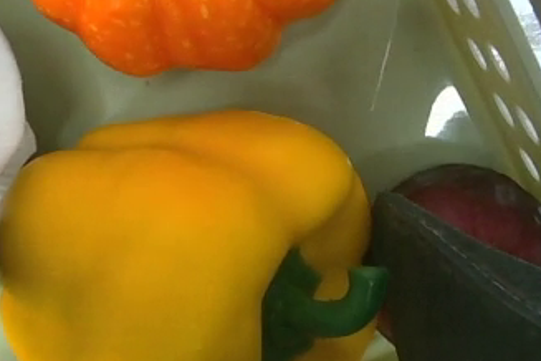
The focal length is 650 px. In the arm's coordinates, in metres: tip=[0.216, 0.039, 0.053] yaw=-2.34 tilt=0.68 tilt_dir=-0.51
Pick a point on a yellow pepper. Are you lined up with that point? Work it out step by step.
Yellow pepper: at (189, 302)
Going straight down, the gripper lands at: (179, 213)
Gap right in the picture ≈ 0.011 m
Gap up in the picture ≈ -0.002 m
Picture right, in the arm's axes = (cos(yaw), sin(yaw)) = (cos(-2.34), sin(-2.34)) = (-0.696, -0.718)
Picture up, in the arm's axes = (-sin(yaw), cos(yaw)) = (0.718, -0.696)
Move = gap right * picture right + gap up * picture up = 0.011 * (-0.696, -0.718) + (-0.002) * (0.718, -0.696) = (-0.009, -0.007) m
Goal = tip + move = (0.216, 0.039) + (-0.009, -0.007) = (0.207, 0.032) m
Distance to move = sqrt((-0.009)^2 + (-0.007)^2) = 0.011 m
Lined up (within 0.02 m)? 0.011 < 0.02, so yes
